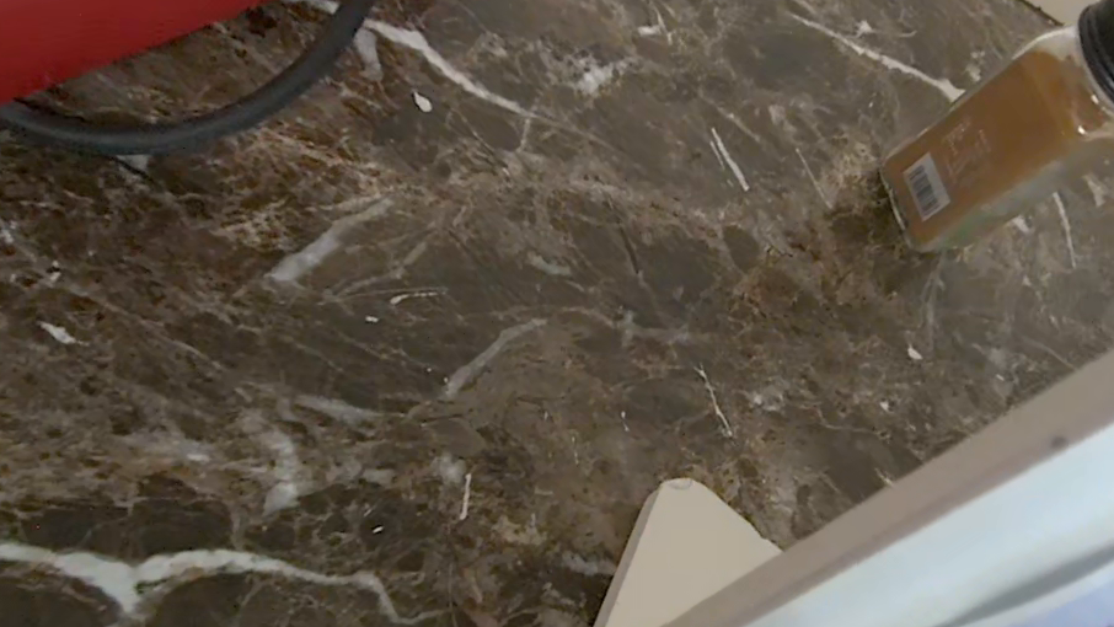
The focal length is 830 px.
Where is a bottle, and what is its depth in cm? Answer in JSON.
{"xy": [1061, 112], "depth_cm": 28.8}
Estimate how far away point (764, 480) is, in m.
0.278
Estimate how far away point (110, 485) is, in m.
0.189
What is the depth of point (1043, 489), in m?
0.092
